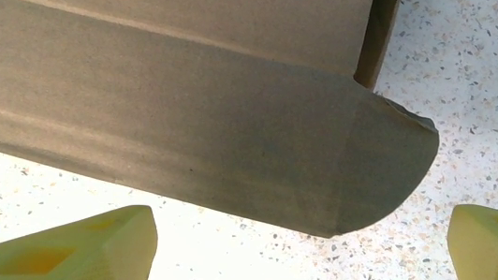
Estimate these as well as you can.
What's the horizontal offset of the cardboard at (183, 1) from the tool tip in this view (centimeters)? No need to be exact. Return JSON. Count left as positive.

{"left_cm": 4}

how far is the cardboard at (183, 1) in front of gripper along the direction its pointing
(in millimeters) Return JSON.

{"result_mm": 56}

